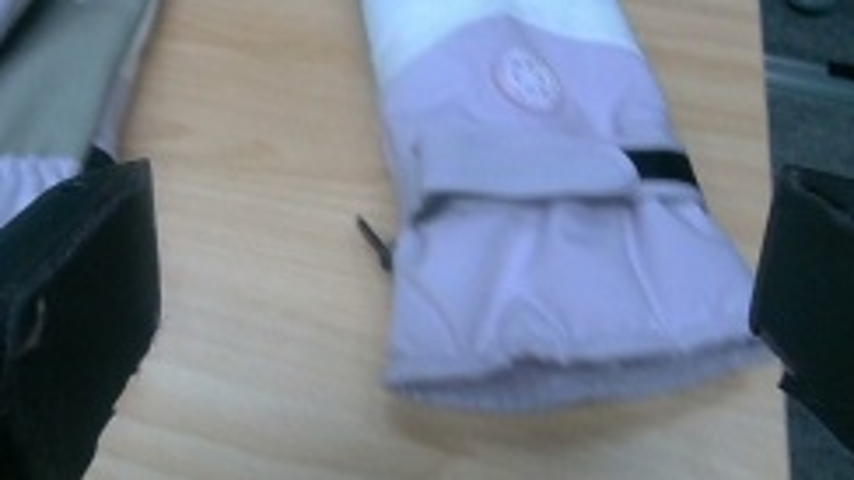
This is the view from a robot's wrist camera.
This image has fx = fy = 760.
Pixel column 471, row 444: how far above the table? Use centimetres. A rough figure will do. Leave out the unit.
0
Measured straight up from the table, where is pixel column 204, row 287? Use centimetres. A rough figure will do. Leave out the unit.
0
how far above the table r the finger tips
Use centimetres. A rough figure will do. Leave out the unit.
13
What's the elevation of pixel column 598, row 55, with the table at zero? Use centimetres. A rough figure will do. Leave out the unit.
3
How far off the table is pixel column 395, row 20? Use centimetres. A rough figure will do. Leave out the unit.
3
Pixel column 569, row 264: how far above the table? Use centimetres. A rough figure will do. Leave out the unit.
4
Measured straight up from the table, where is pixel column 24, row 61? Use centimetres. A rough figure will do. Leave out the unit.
2
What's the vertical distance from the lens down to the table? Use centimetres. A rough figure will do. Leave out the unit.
22
